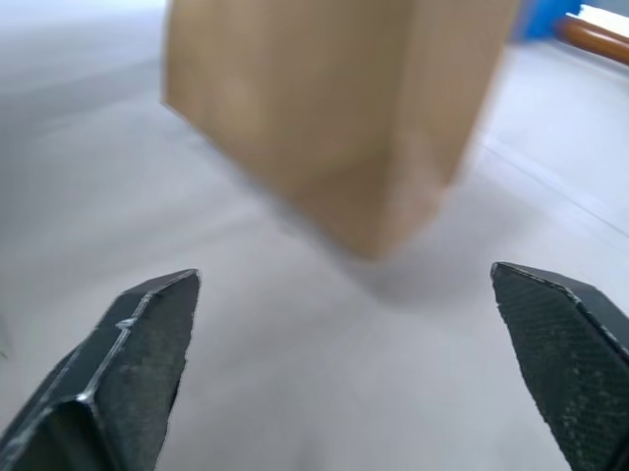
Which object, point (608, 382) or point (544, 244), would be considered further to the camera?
point (544, 244)

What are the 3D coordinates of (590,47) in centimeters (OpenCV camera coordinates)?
(35.0, -23.4, 47.5)

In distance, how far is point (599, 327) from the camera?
0.064m

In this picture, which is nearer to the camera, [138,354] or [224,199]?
[138,354]

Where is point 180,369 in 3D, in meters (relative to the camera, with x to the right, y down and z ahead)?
(-0.029, 0.030, 0.085)

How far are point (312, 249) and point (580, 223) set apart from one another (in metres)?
0.179

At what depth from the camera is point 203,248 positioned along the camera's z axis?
0.712 feet

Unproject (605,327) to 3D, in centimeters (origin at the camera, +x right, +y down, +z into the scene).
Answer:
(4.9, 1.5, 6.4)

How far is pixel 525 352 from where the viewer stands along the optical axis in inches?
3.42

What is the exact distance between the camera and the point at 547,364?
0.078 metres

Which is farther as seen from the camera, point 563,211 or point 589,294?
point 563,211

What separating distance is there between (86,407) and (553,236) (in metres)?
0.263

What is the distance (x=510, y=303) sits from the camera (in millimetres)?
93

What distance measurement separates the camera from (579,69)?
43.7 cm

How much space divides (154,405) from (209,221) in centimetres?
16.8

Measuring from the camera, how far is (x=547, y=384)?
78mm

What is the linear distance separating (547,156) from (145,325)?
0.324 metres

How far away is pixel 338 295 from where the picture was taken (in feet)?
0.651

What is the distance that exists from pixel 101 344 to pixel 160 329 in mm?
14

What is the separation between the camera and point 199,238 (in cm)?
22.2

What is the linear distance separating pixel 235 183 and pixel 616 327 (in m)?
0.222
